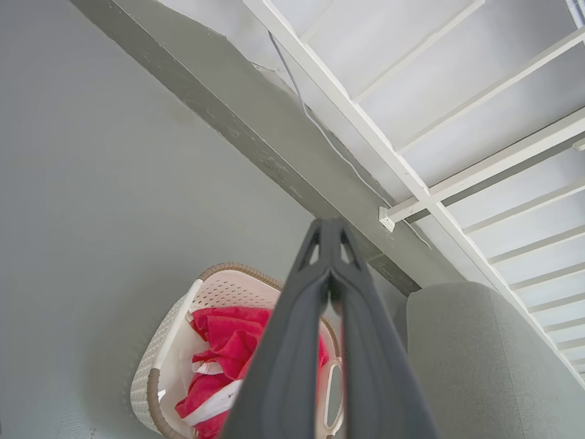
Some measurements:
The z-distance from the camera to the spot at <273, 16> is 66 centimeters.
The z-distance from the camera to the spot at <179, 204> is 60 centimeters.
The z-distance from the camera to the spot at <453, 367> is 60 centimeters.
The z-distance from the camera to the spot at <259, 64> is 90 centimeters.
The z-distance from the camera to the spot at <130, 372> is 44 centimeters.
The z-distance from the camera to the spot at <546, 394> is 54 centimeters.
